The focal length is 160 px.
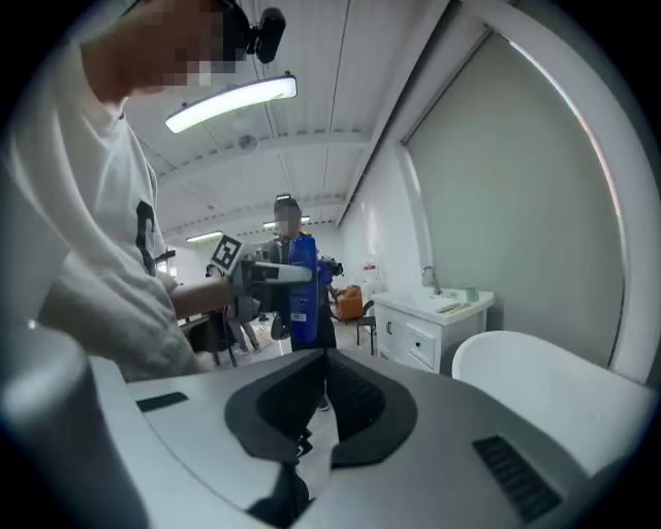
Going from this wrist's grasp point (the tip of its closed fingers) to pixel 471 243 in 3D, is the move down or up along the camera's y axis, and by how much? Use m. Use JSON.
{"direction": "up", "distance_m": 0.277}

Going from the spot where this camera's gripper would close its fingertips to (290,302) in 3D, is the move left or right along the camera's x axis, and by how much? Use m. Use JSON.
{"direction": "left", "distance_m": 0.057}

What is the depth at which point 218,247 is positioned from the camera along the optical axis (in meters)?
0.253

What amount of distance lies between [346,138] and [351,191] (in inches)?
60.21

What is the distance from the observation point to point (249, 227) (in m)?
4.038

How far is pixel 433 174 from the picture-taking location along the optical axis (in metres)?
1.282

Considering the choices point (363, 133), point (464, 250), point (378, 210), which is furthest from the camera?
point (378, 210)

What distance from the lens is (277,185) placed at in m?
2.834

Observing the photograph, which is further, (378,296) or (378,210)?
(378,210)

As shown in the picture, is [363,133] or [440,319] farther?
[363,133]

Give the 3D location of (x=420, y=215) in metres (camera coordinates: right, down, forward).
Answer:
(1.055, -0.619, 1.559)

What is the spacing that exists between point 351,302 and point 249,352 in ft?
7.030

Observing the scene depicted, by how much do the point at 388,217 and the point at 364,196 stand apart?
1071 mm

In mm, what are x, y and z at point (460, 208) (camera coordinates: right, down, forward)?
(1160, -543, 1071)

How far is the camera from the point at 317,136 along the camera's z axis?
1.708 metres

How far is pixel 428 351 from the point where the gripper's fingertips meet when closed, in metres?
1.077

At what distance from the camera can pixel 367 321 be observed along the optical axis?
6.689 feet

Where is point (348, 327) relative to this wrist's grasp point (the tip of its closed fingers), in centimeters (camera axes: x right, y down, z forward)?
(43.1, 108.9, 291.1)

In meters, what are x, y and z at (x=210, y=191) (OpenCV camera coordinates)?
(-2.250, -1.510, 2.397)

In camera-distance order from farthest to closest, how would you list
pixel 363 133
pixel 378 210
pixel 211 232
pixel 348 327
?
1. pixel 211 232
2. pixel 348 327
3. pixel 378 210
4. pixel 363 133

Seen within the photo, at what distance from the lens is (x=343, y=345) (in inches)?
88.56

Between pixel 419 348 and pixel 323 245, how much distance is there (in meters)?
3.973

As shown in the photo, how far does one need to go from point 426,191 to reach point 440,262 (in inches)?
31.61

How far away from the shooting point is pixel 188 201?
2.452 metres

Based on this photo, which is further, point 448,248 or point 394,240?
point 394,240

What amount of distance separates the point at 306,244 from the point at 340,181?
3389 millimetres

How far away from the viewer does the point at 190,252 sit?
365.5 cm
